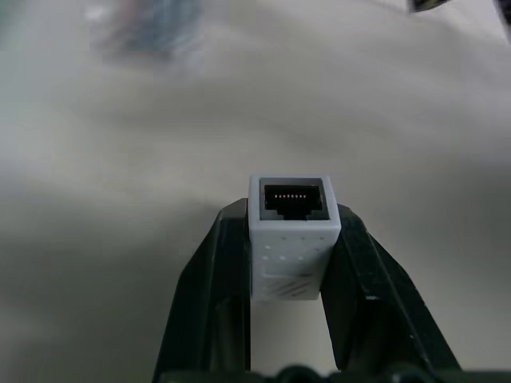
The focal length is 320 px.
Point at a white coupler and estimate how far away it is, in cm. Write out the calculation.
Pixel: (288, 231)
Edges: (250, 238), (337, 238)
Apparent size = 337 - 250 = 87 px
Physical size ≈ 2.0 cm
Depth = focal length · physical size / apparent size = 320 · 2.0 / 87 = 7.4 cm
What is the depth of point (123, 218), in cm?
10.9
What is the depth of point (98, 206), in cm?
11.0
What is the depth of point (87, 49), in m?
0.148
